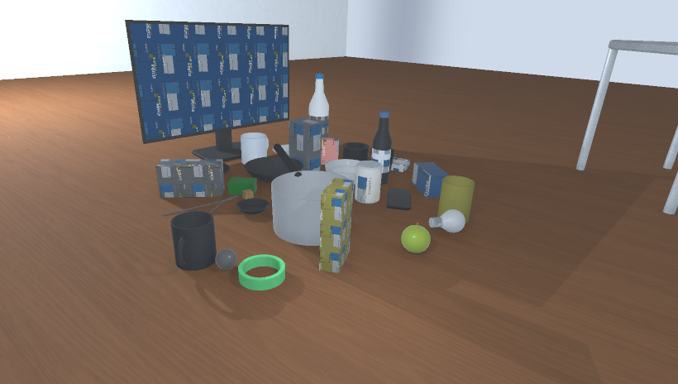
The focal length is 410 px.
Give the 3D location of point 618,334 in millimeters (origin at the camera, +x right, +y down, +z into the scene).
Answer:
(483, 247, 712)

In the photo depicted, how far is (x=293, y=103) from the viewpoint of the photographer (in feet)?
8.348

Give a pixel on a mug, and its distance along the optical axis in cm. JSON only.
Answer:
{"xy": [253, 146], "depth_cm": 142.0}

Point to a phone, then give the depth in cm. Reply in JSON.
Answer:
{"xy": [398, 199], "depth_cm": 120.3}

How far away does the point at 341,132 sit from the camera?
1941 mm

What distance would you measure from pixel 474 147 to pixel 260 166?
946 millimetres

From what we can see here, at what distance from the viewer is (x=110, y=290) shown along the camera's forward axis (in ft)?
2.513

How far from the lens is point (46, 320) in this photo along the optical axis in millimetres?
686

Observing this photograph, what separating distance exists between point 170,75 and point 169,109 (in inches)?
4.32

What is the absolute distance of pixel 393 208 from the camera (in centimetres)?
115.6

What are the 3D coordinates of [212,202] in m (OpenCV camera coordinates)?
(-0.354, 0.029, 1.149)

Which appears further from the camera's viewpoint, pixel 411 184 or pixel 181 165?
pixel 411 184

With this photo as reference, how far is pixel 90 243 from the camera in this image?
0.918m

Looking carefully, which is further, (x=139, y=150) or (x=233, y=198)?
(x=139, y=150)

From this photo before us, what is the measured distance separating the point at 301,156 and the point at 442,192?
51.6cm

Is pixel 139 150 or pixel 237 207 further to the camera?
pixel 139 150

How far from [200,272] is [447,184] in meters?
0.632

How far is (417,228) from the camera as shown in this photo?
91.9cm

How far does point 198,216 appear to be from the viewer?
879 mm
